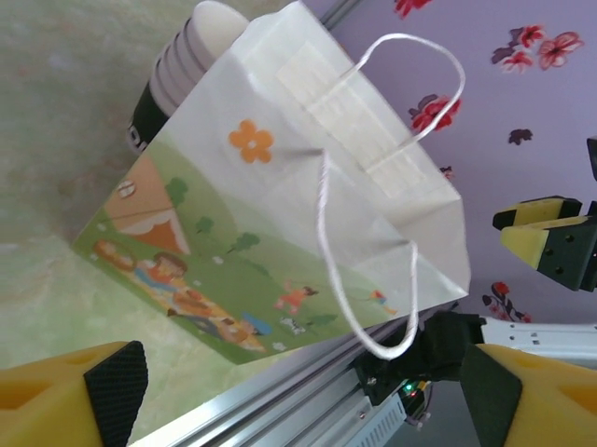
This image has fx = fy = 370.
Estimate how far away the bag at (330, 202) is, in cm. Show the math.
Actual size ≈ 20.4 cm
Edges: (189, 95), (455, 298)
Size in the image = √((455 − 189)² + (298 − 95)²) = 335 px
Depth = focal length × actual size / size in the image = 370 × 20.4 / 335 = 22.5 cm
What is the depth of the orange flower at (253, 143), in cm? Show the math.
Actual size ≈ 2.3 cm
Edges: (238, 128), (269, 159)
Size in the image = √((269 − 238)² + (159 − 128)²) = 44 px
Depth = focal length × actual size / size in the image = 370 × 2.3 / 44 = 19.3 cm
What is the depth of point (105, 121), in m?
0.411
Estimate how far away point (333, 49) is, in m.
0.265
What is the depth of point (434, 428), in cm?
62.5
